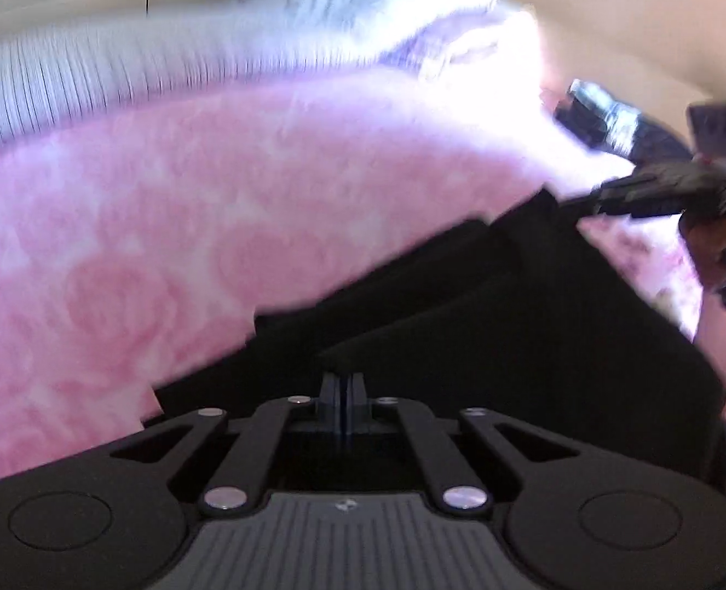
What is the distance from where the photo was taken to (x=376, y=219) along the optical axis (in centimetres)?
38.4

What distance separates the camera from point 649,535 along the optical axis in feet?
0.147

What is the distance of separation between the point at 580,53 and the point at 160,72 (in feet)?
3.979

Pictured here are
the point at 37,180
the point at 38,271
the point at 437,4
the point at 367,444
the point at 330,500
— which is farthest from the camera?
the point at 437,4

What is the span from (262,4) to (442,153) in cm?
88.9

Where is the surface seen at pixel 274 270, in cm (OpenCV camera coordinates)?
(-6.8, -1.9, 30.8)

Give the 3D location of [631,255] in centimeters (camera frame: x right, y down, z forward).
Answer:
(33.8, -4.9, 43.6)

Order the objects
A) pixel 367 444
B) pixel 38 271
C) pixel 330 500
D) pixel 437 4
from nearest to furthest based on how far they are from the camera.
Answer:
pixel 330 500
pixel 367 444
pixel 38 271
pixel 437 4

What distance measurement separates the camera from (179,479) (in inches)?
2.53

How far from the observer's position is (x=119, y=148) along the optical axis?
0.431 m

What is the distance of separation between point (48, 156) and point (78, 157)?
2.29 inches

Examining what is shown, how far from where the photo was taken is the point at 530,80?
1146mm

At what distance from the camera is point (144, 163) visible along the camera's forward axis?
40.9 centimetres

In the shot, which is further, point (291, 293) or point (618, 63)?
point (618, 63)

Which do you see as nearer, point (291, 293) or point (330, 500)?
point (330, 500)

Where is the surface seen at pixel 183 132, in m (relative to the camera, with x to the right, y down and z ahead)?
(-0.239, -0.217, 0.481)

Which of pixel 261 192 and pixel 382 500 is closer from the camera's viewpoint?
pixel 382 500

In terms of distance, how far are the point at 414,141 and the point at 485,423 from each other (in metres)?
0.540

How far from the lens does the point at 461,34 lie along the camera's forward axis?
0.938 meters

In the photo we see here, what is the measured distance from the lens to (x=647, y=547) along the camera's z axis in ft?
0.139

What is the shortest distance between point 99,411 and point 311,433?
0.175 m

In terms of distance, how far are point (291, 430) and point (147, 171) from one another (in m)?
0.410

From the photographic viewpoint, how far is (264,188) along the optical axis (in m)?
0.397
